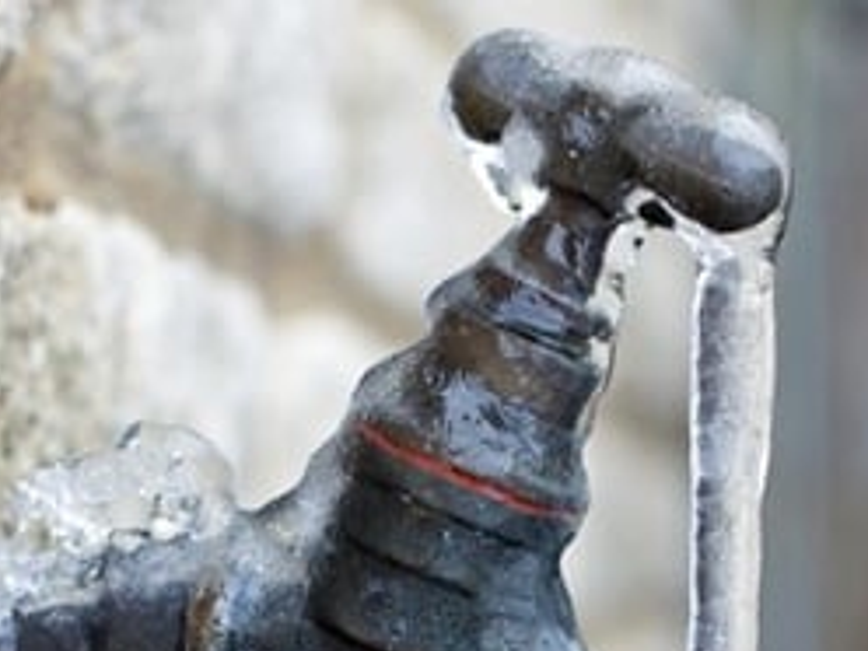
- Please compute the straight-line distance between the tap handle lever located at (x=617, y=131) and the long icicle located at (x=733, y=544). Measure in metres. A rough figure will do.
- 0.06 meters
